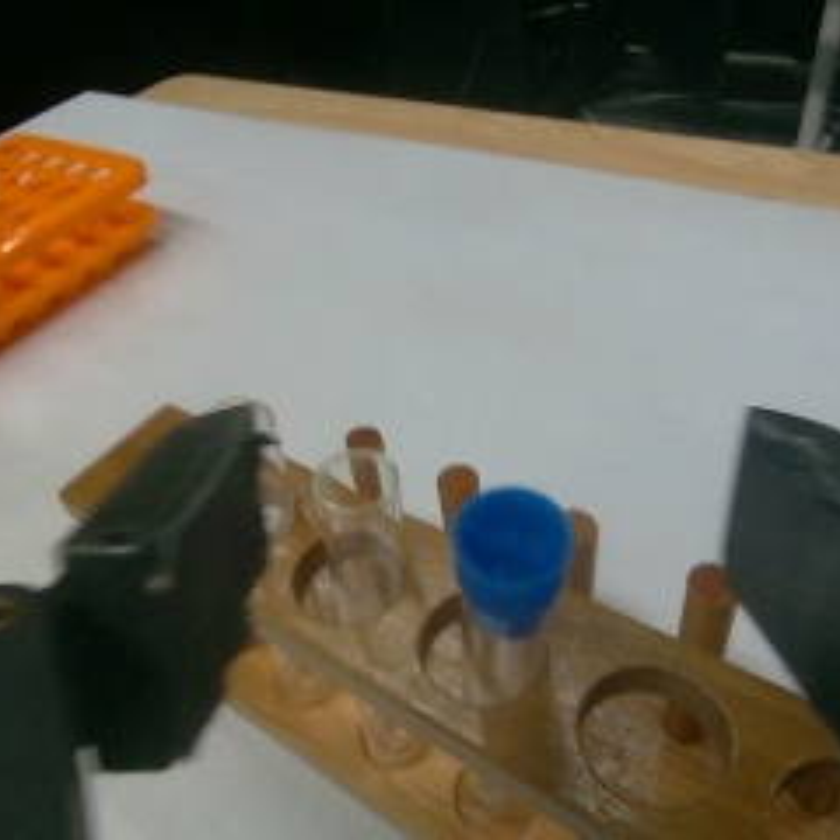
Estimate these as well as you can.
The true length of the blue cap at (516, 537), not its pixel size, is 2.1 centimetres.
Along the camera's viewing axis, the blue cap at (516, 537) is 10.5 centimetres out.
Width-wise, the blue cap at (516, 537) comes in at 1.5 centimetres.
